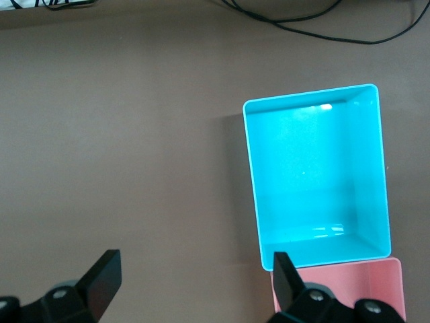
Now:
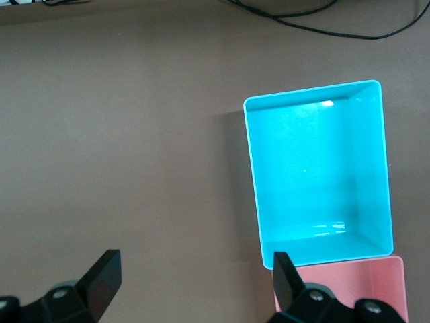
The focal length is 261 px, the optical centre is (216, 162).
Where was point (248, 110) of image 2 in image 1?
[248, 113]
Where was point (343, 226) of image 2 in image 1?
[342, 228]
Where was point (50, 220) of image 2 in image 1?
[51, 221]
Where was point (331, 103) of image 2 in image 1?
[330, 107]
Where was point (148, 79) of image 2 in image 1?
[148, 82]
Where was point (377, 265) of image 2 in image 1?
[375, 267]
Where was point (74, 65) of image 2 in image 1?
[76, 68]
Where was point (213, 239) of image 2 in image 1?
[213, 241]
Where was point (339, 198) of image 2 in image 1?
[338, 200]
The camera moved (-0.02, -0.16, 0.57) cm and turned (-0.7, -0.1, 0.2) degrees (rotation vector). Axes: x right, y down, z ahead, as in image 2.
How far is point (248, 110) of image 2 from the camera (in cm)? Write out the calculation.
Same point in image 1: (248, 113)
Lens distortion: small
Corrected for the turn = (248, 113) rotated by (0.7, 0.1, -0.2) degrees = (248, 110)
Parallax in x = 248 - 248 = 0 px, too small to triangulate
Depth by eye ~ 55.3 cm
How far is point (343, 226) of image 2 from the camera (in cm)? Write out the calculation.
Same point in image 1: (342, 228)
Lens distortion: small
Corrected for the turn = (342, 228) rotated by (0.7, 0.1, -0.2) degrees = (342, 224)
Parallax in y = 224 - 226 = -2 px, too small to triangulate
Depth by eye ~ 57.3 cm
